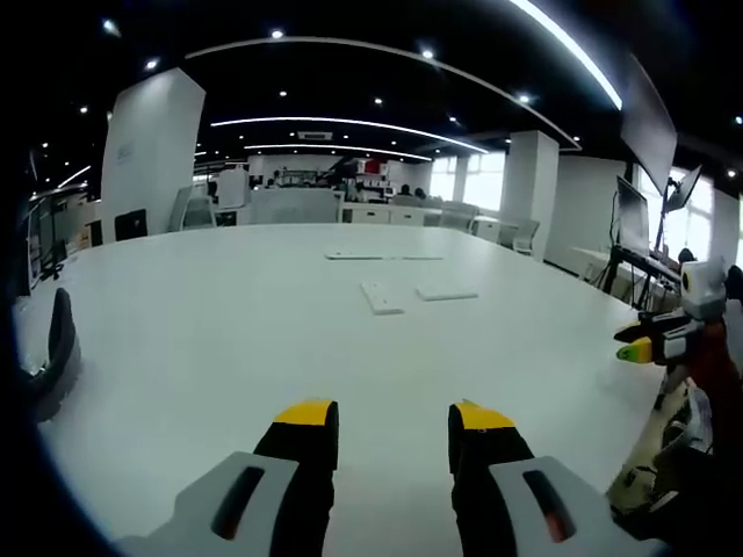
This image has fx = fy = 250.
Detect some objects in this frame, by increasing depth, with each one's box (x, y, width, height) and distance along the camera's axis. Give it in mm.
white rectangular block: [361, 282, 43, 34], 366 mm
white rectangular block: [416, 282, 62, 20], 408 mm
office chair: [250, 188, 89, 36], 1215 mm
office chair: [181, 196, 35, 34], 1737 mm
white cabinet: [352, 208, 38, 16], 2475 mm
white cabinet: [390, 208, 35, 18], 2591 mm
office chair: [440, 201, 39, 32], 2619 mm
white cabinet: [475, 222, 25, 21], 2993 mm
office chair: [512, 219, 28, 36], 3195 mm
office chair: [391, 195, 32, 12], 4138 mm

